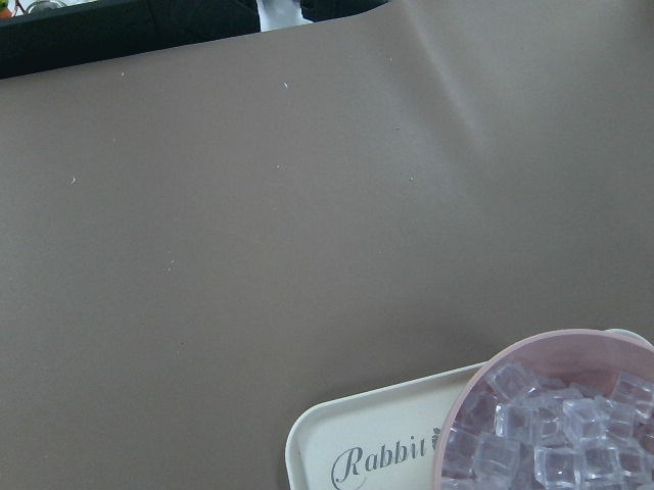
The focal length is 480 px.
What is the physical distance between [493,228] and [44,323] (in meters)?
0.382

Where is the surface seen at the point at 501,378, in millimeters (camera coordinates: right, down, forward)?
(110, 83, 301)

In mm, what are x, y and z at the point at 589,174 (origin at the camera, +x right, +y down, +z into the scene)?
(252, -71, 457)

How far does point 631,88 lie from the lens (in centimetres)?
50.3

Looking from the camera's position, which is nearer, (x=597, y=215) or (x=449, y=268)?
(x=449, y=268)

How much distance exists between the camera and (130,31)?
467 mm

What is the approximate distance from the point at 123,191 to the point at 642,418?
43.3cm

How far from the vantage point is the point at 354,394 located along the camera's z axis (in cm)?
36.5

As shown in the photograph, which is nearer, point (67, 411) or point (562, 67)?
point (67, 411)

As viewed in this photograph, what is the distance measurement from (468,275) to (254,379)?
0.198m

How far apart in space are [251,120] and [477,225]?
23.3cm

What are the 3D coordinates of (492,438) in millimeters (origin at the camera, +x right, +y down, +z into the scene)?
(101, 117, 292)

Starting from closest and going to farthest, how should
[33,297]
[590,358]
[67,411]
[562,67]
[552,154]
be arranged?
[590,358] → [67,411] → [33,297] → [552,154] → [562,67]

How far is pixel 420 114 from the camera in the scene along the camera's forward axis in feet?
1.546

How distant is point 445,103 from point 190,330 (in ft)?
1.069

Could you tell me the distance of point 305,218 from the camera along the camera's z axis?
0.419 meters

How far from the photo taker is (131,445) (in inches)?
13.43

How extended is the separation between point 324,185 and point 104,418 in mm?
257

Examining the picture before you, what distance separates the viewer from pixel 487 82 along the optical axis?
49.3 centimetres

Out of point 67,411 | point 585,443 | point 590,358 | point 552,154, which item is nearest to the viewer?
point 585,443

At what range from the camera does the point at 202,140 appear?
0.444 meters

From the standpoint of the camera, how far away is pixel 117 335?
0.371m

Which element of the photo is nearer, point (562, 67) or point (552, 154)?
point (552, 154)
